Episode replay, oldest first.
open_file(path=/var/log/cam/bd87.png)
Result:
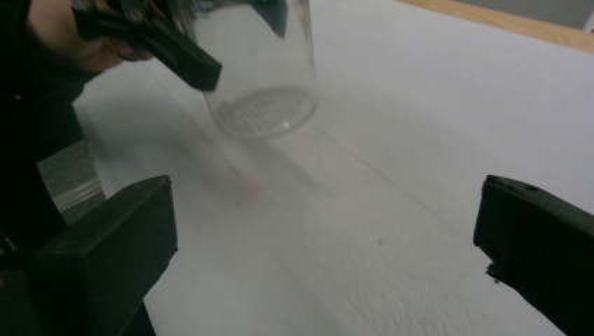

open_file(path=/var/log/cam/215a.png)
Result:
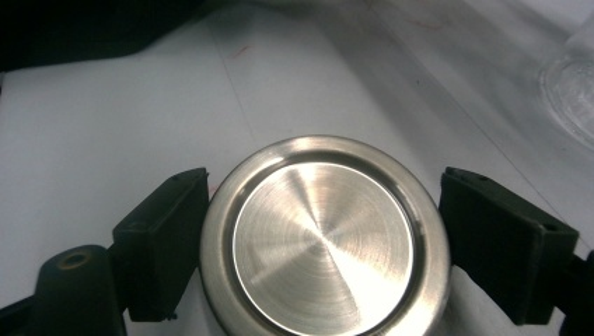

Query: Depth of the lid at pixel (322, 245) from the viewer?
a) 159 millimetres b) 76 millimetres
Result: b) 76 millimetres
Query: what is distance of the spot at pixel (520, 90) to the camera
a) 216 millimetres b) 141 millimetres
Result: b) 141 millimetres
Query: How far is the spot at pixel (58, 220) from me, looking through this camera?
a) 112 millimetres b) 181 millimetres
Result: a) 112 millimetres
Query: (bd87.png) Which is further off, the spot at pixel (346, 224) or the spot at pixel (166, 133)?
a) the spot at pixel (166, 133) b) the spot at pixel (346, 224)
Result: a) the spot at pixel (166, 133)
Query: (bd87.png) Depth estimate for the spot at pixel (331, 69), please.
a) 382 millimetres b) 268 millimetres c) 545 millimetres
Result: a) 382 millimetres
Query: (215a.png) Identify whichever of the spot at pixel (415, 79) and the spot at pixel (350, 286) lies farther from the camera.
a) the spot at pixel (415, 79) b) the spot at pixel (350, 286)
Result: a) the spot at pixel (415, 79)
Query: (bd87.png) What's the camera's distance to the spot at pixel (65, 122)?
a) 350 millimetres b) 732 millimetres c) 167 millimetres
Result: a) 350 millimetres
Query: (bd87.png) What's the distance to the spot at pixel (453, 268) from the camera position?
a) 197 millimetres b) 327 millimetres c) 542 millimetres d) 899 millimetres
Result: a) 197 millimetres
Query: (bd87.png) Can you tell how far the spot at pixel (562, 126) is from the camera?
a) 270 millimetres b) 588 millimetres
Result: a) 270 millimetres
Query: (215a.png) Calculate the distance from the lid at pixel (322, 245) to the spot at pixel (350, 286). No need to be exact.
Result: 12 millimetres
